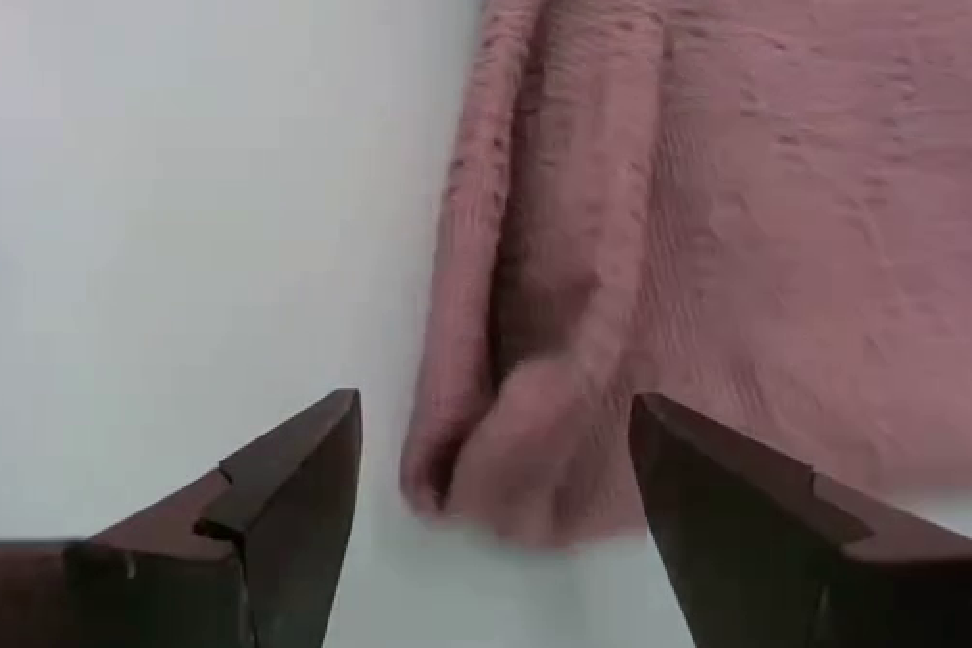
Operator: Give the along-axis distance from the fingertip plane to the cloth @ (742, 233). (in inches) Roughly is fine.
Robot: 3 inches
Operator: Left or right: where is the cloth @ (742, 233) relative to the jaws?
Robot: right
